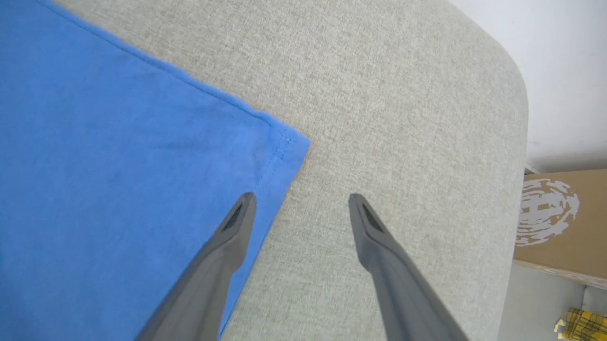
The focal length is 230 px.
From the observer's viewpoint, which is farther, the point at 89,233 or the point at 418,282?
the point at 89,233

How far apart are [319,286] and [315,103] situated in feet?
0.40

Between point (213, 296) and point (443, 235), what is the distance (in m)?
0.19

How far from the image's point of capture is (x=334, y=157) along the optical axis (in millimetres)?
159

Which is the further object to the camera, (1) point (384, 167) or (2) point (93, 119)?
(1) point (384, 167)

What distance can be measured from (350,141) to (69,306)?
0.593 ft

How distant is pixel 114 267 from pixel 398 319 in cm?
13.0

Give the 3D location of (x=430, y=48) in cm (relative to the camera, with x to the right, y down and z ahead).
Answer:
(11.0, -12.2, 20.0)

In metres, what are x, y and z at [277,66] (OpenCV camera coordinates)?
(-0.017, -0.079, 0.150)

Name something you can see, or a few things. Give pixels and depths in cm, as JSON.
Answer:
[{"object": "cardboard box", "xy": [560, 246], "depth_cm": 54.2}]

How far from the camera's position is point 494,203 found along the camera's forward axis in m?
0.22

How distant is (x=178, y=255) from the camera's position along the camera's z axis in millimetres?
123

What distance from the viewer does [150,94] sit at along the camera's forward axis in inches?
4.81

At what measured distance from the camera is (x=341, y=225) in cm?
15.8

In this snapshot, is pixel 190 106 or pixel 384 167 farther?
pixel 384 167

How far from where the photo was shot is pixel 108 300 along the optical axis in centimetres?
11.2

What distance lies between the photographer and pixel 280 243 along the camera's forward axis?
0.470 ft

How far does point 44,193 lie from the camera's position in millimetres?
105
